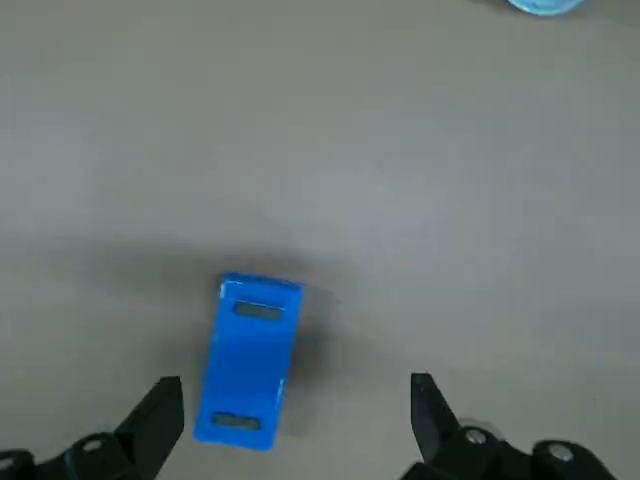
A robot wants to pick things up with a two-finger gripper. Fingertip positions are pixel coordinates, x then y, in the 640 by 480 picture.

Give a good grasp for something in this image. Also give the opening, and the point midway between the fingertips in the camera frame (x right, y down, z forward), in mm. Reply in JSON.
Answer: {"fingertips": [[201, 345], [304, 364]], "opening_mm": 74, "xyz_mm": [-48, 80, 271]}

